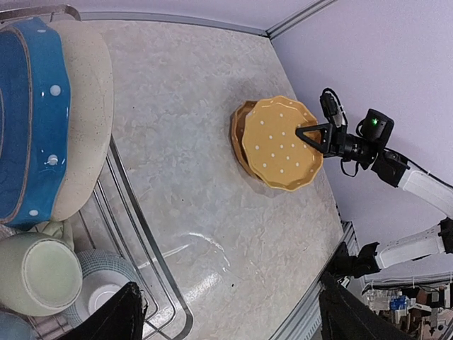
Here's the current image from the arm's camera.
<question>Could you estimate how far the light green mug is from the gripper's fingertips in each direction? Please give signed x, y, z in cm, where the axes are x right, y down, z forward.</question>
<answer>[-14.2, 2.1, 4.7]</answer>
